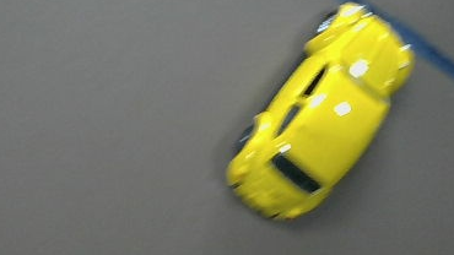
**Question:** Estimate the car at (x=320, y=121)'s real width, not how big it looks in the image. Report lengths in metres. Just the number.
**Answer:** 0.047

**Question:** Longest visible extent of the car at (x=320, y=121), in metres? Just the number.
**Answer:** 0.108

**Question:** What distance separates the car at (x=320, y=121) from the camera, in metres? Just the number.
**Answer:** 0.252

